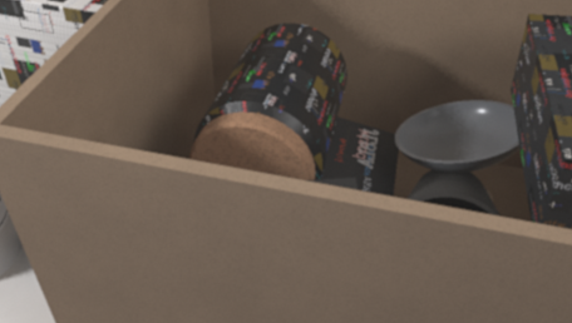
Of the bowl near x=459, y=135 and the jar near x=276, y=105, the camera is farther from the bowl.
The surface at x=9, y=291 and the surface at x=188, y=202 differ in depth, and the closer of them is the surface at x=188, y=202.
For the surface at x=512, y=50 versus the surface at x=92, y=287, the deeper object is the surface at x=512, y=50.
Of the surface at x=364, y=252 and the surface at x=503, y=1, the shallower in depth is the surface at x=364, y=252.
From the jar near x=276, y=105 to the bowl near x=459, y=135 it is 7 inches.
